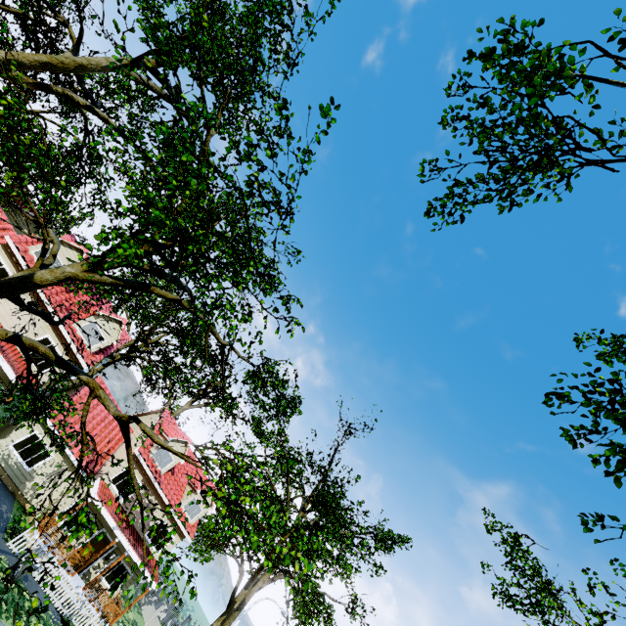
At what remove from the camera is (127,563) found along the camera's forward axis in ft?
70.0

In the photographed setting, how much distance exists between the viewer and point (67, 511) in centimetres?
1938

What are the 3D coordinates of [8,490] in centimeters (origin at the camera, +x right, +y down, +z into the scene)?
(-1772, 1032, 1820)

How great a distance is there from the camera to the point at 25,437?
18.8 m

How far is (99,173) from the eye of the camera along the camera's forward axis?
22.6 metres

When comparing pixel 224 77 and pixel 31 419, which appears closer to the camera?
pixel 31 419

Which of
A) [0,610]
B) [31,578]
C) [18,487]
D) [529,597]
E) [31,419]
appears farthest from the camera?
[529,597]

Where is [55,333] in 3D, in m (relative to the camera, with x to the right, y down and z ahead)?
(-15.70, 1.22, 19.06)

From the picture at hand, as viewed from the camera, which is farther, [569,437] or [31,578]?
[31,578]

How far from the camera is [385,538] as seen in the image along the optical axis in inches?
1198

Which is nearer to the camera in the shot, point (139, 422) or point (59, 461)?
point (139, 422)

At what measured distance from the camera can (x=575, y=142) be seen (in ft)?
32.1

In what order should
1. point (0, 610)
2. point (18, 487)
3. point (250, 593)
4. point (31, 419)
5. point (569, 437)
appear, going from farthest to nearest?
point (250, 593) → point (18, 487) → point (0, 610) → point (31, 419) → point (569, 437)

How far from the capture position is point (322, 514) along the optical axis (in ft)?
87.9

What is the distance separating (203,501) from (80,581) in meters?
22.8

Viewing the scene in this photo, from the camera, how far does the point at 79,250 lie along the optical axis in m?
19.8

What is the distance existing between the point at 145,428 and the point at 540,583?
36687 mm

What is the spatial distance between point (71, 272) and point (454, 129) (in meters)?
14.0

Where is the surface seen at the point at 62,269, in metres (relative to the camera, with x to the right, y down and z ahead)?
(-5.23, -0.91, 6.53)

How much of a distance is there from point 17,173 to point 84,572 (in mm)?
24808

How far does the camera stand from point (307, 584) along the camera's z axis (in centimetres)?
500

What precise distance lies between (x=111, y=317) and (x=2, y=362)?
587 centimetres

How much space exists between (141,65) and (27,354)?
23.8 metres
